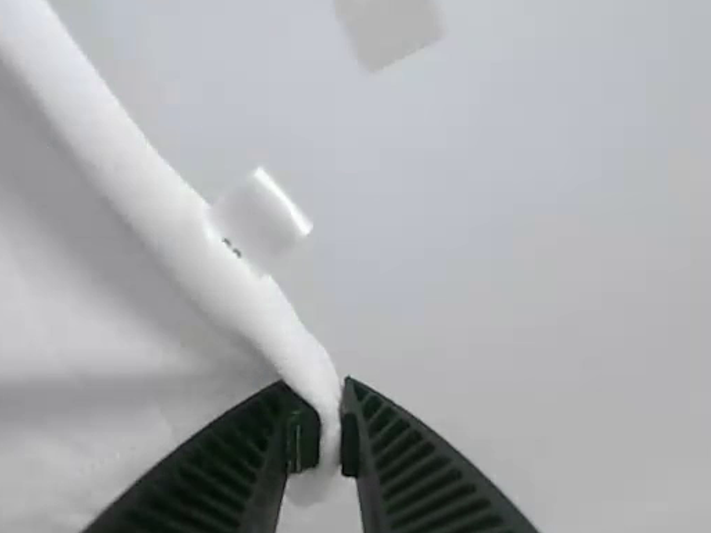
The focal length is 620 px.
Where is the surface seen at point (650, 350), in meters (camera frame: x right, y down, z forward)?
(0.249, 0.071, 0.521)

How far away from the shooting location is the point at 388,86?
0.46 m

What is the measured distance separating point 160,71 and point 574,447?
1.554 ft

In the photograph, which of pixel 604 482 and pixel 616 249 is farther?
pixel 604 482

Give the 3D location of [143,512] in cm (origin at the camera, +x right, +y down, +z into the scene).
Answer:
(-2.9, 3.4, 8.7)

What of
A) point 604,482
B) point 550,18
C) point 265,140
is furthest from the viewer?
point 604,482

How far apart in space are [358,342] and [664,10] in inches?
13.37

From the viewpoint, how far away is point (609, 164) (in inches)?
18.36

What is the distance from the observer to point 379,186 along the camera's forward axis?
492 mm

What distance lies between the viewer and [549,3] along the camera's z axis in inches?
16.89

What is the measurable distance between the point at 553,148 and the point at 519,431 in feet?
0.85

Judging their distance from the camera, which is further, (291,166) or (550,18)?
(291,166)

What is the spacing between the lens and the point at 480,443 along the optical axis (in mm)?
574

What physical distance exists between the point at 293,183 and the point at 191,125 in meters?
0.09

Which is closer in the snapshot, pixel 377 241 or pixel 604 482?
pixel 377 241

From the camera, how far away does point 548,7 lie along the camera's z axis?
430mm

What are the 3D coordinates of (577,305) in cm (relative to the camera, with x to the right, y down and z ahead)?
(18.3, 3.2, 51.2)

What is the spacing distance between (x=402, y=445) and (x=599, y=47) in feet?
1.35

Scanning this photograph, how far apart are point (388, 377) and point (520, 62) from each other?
0.28m

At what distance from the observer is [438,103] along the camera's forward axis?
1.519 ft

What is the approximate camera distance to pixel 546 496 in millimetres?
593

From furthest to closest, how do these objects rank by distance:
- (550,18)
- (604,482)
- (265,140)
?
(604,482), (265,140), (550,18)

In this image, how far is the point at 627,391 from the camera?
53.8 cm
